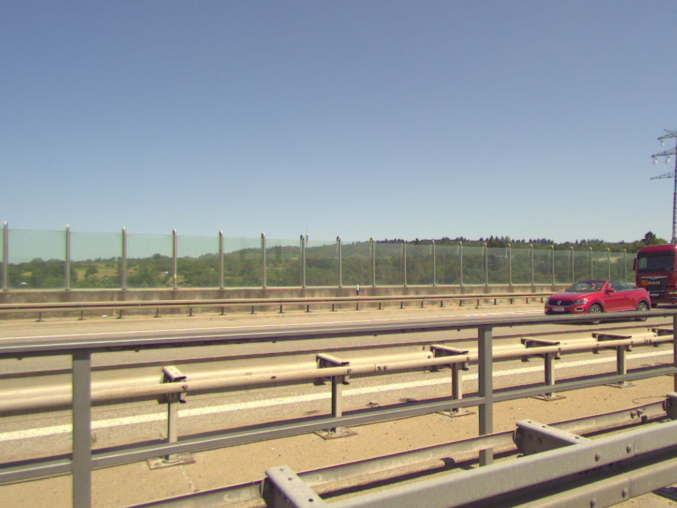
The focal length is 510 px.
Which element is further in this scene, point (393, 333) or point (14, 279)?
point (14, 279)

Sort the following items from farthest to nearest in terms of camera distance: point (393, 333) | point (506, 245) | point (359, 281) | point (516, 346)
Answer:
1. point (506, 245)
2. point (359, 281)
3. point (393, 333)
4. point (516, 346)

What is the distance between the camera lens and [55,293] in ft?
66.7

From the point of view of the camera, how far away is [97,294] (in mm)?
21013

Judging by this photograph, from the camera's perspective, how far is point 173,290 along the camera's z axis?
878 inches

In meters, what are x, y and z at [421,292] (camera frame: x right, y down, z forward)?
(4.46, 1.97, 26.91)

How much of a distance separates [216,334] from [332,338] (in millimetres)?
3293

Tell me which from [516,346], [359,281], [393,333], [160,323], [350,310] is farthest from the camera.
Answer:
[359,281]

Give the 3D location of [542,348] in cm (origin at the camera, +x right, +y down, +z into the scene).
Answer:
(222, 99, 540)

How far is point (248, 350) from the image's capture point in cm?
1018

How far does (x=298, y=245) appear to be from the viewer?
2534 cm

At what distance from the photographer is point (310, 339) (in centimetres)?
1210

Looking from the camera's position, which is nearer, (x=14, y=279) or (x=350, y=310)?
(x=14, y=279)

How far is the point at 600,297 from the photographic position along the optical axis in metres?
17.8

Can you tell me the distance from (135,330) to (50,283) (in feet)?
25.3

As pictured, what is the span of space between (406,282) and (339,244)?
464cm

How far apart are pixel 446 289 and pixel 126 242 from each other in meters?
17.0

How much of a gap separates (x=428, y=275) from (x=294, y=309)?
9.64 metres

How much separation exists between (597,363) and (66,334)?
43.1ft

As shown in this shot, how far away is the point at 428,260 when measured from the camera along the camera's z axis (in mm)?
29165

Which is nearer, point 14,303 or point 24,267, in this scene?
point 14,303

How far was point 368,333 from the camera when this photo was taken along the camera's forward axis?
43.3 ft

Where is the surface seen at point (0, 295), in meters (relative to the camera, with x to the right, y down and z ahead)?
(-12.44, 1.49, 19.59)
